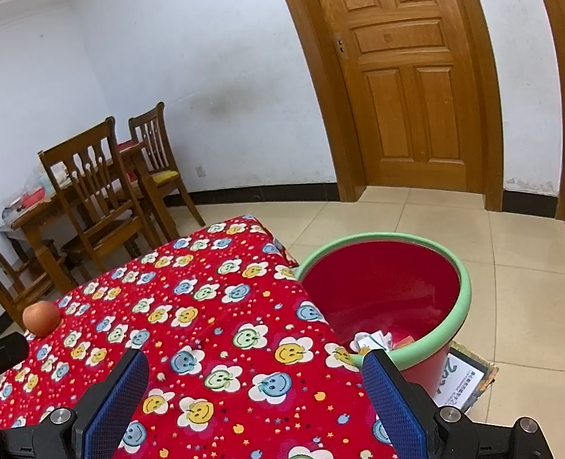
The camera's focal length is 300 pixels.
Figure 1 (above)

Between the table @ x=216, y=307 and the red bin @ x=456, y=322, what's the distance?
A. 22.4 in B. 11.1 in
B
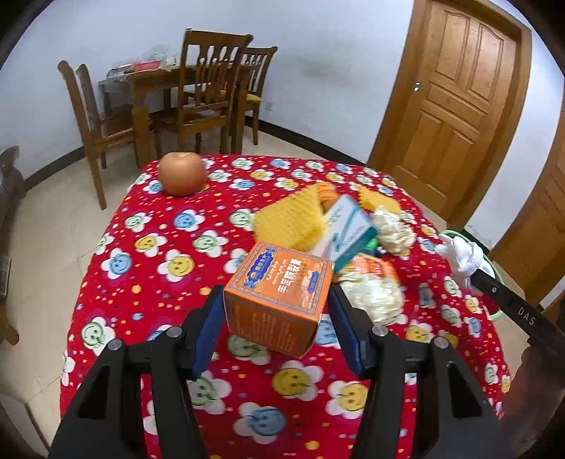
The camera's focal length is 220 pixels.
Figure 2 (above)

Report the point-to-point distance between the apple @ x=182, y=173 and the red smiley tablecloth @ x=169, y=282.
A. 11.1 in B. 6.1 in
B
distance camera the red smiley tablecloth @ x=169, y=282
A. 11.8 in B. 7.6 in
B
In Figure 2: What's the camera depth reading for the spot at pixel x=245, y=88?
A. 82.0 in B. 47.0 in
B
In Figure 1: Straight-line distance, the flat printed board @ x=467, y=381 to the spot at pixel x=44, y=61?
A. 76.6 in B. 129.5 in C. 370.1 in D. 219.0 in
B
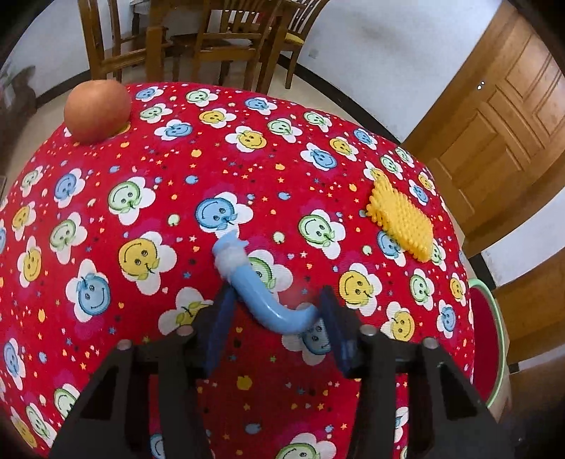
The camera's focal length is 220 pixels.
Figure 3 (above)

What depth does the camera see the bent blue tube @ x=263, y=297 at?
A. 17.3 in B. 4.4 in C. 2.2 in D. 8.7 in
B
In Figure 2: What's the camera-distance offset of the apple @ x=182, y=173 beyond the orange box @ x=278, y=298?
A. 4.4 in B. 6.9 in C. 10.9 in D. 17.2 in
B
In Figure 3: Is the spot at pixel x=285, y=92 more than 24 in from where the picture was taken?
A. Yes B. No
A
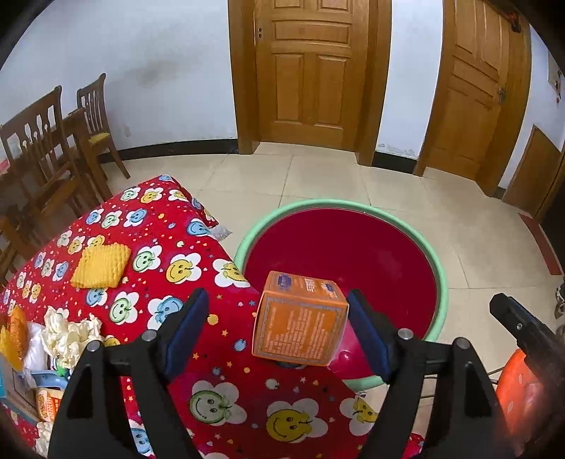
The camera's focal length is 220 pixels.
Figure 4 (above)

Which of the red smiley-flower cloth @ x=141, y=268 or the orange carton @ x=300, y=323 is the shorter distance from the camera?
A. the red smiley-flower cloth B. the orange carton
B
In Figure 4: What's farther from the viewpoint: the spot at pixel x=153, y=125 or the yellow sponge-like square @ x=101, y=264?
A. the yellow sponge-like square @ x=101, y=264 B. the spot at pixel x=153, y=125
B
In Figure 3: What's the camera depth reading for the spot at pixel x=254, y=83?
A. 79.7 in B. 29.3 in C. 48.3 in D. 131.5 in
C
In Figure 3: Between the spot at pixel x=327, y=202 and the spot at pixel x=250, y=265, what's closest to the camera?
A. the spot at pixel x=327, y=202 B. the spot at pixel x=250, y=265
B
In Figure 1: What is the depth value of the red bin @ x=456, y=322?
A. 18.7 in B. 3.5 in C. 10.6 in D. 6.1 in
C
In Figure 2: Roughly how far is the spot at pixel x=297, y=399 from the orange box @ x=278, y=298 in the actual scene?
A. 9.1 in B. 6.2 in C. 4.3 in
C
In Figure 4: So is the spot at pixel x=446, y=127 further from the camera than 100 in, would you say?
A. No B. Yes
A
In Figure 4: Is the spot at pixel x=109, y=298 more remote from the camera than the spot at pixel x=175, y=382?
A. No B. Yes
B
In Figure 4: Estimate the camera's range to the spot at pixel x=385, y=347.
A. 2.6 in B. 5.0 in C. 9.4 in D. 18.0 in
A
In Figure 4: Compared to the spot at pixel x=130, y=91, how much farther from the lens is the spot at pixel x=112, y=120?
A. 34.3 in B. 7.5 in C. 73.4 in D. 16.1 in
B
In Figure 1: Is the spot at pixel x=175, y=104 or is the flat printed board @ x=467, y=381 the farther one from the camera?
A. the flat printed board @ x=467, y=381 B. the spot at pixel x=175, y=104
B
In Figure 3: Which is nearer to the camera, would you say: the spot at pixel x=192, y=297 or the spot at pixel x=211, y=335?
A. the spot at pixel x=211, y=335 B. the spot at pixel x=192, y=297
A
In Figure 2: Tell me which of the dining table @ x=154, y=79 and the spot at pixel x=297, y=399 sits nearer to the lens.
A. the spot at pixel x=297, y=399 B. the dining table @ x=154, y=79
A
